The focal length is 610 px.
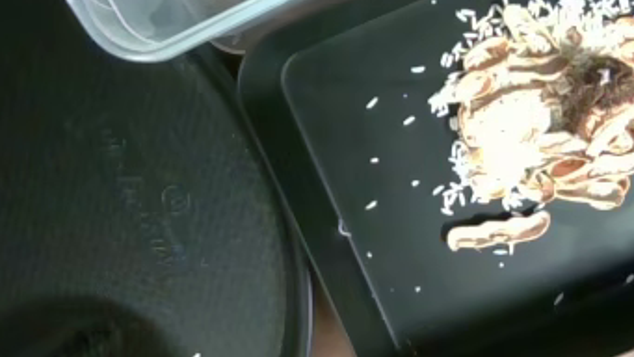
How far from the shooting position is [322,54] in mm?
289

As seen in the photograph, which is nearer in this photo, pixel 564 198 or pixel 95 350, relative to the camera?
pixel 95 350

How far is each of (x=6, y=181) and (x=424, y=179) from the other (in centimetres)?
20.7

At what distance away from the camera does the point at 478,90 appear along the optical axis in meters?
0.275

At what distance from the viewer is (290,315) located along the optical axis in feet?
1.030

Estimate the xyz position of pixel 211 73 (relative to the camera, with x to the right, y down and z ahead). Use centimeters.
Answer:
(-4.9, -5.1, 29.5)

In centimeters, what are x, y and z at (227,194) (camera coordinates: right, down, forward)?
(-4.2, 0.7, 30.7)

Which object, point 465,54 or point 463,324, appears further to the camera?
point 463,324

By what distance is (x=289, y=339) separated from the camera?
1.036 ft

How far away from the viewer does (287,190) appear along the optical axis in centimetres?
28.1

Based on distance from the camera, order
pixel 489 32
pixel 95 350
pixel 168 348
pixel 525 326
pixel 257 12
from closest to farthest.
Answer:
pixel 95 350 < pixel 257 12 < pixel 489 32 < pixel 525 326 < pixel 168 348

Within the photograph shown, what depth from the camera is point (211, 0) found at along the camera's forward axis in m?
0.267

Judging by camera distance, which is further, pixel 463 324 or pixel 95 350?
pixel 463 324

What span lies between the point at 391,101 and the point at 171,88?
106 millimetres

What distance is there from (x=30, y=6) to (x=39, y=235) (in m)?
0.113

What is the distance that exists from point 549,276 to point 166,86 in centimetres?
21.0

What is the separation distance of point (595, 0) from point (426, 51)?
0.083 meters

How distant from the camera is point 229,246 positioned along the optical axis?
313mm

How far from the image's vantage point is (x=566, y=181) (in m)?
0.276

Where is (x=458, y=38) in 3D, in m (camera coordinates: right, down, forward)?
(0.067, -0.066, 0.276)

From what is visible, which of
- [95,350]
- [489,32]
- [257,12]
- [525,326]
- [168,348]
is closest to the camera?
[95,350]

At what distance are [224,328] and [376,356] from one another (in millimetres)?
80

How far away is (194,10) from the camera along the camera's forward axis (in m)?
0.266
